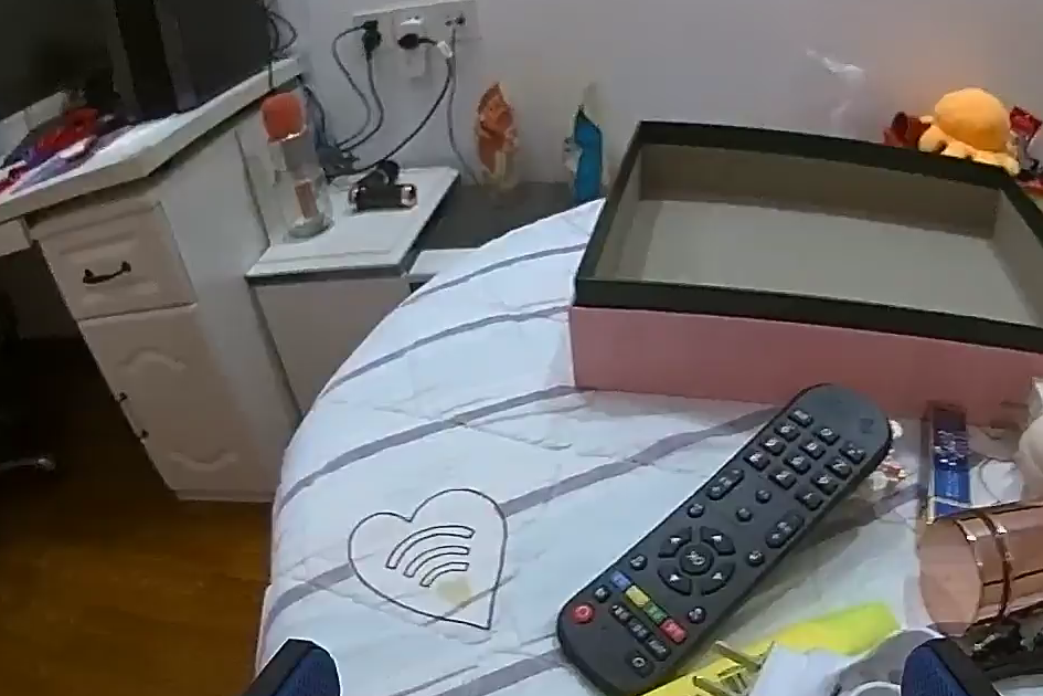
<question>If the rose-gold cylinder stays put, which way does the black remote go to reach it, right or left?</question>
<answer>right</answer>
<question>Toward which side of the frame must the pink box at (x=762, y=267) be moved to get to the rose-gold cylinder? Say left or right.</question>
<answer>right</answer>
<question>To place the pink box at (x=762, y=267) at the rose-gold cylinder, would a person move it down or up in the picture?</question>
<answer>down</answer>
